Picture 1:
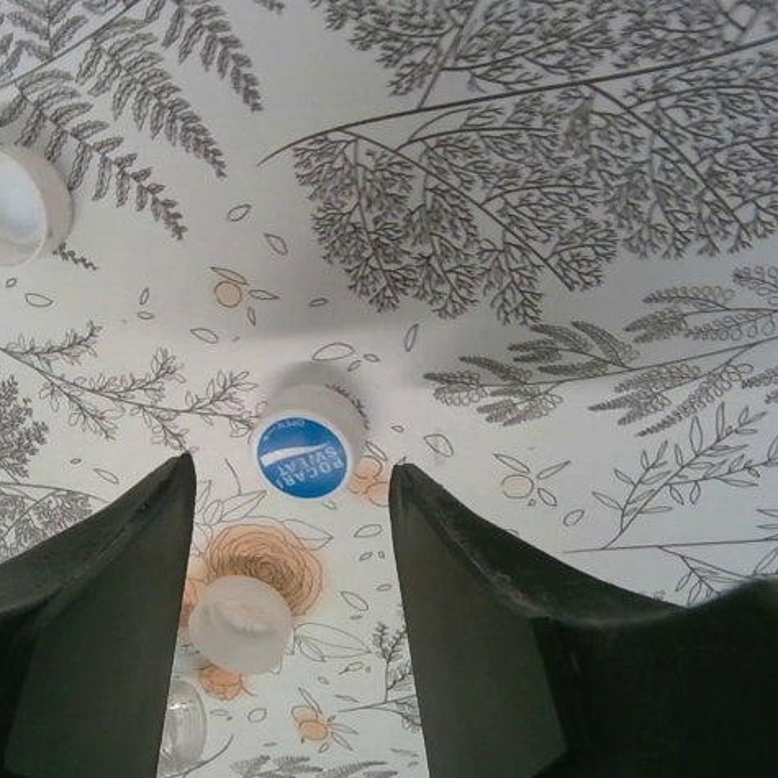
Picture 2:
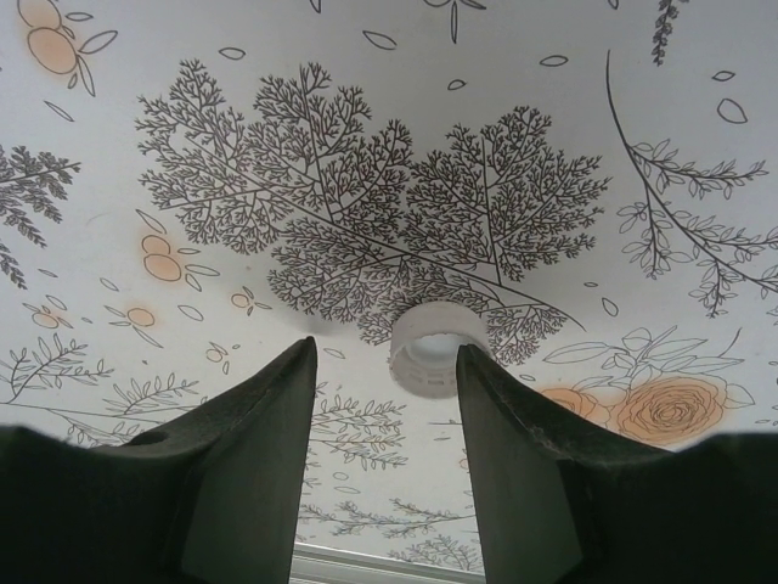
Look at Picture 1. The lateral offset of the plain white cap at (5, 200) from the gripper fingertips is 8 centimetres to the left.
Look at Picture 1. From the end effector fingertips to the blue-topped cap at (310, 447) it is 2 centimetres.
